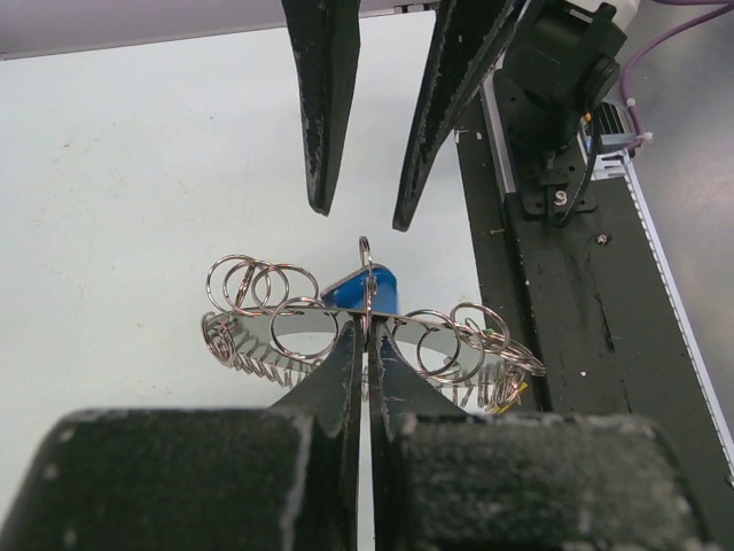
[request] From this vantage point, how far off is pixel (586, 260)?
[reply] Roughly 41.0 centimetres
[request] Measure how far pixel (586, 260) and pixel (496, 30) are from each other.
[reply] Roughly 34.9 centimetres
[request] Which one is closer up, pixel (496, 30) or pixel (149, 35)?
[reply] Pixel (496, 30)
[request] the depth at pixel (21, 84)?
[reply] Roughly 60.1 centimetres
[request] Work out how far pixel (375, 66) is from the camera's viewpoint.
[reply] Roughly 55.0 centimetres
